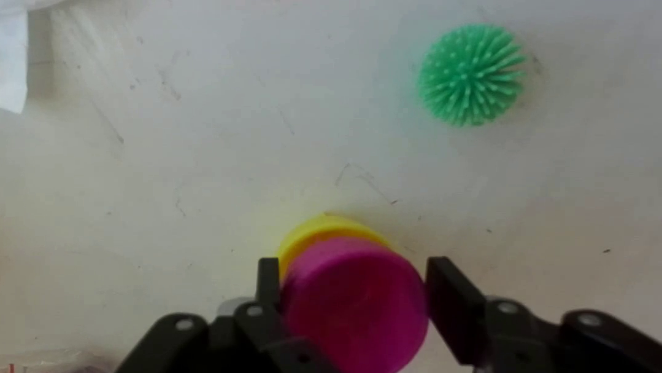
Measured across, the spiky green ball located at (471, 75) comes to 40 mm.
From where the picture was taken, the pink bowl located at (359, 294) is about 181 mm away.
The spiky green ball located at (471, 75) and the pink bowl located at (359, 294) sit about 95 mm from each other.
